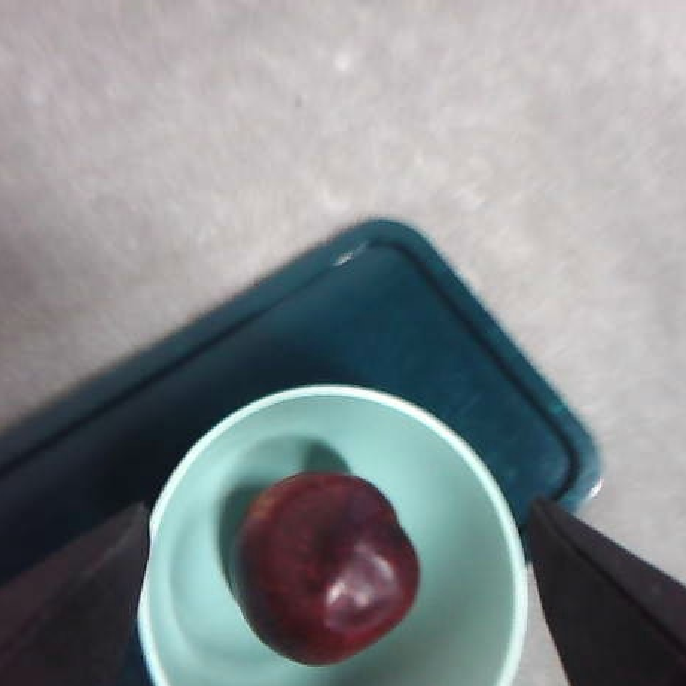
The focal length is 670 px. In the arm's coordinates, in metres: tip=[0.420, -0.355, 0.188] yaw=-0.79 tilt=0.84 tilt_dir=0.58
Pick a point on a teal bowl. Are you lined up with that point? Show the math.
Teal bowl: pixel (479, 597)
Going straight down, the gripper lands at: (274, 592)
Error right in the image ~ 0.071 m
Error up in the image ~ 0.001 m
Image right, in the arm's axes = (cos(yaw), sin(yaw)) = (cos(-0.79), sin(-0.79)) = (0.704, -0.710)
Image up, in the arm's axes = (-sin(yaw), cos(yaw)) = (0.710, 0.704)
Move = error right * image right + error up * image up = 0.071 * (0.704, -0.710) + 0.001 * (0.710, 0.704) = (0.051, -0.050) m
Goal = tip + move = (0.420, -0.355) + (0.051, -0.050) = (0.471, -0.405) m
Length of the move = sqrt(0.051**2 + (-0.050)**2) = 0.071 m
Lined up (within 0.02 m)? 0.071 >= 0.02, so no
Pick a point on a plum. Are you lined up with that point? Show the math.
Plum: pixel (326, 566)
Going straight down, the gripper lands at: (274, 592)
Error right in the image ~ 0.016 m
Error up in the image ~ 0.007 m
Image right, in the arm's axes = (cos(yaw), sin(yaw)) = (cos(-0.79), sin(-0.79)) = (0.704, -0.710)
Image up, in the arm's axes = (-sin(yaw), cos(yaw)) = (0.710, 0.704)
Move = error right * image right + error up * image up = 0.016 * (0.704, -0.710) + 0.007 * (0.710, 0.704) = (0.016, -0.006) m
Goal = tip + move = (0.420, -0.355) + (0.016, -0.006) = (0.436, -0.361) m
Length of the move = sqrt(0.016**2 + (-0.006)**2) = 0.017 m
Lined up (within 0.02 m)? 0.017 < 0.02, so yes
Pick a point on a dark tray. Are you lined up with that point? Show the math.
Dark tray: pixel (420, 329)
Going straight down, the gripper lands at: (274, 592)
Error right in the image ~ 0.067 m
Error up in the image ~ 0.122 m
Image right, in the arm's axes = (cos(yaw), sin(yaw)) = (cos(-0.79), sin(-0.79)) = (0.704, -0.710)
Image up, in the arm's axes = (-sin(yaw), cos(yaw)) = (0.710, 0.704)
Move = error right * image right + error up * image up = 0.067 * (0.704, -0.710) + 0.122 * (0.710, 0.704) = (0.134, 0.038) m
Goal = tip + move = (0.420, -0.355) + (0.134, 0.038) = (0.554, -0.317) m
Length of the move = sqrt(0.134**2 + 0.038**2) = 0.139 m
Lined up (within 0.02 m)? 0.139 >= 0.02, so no
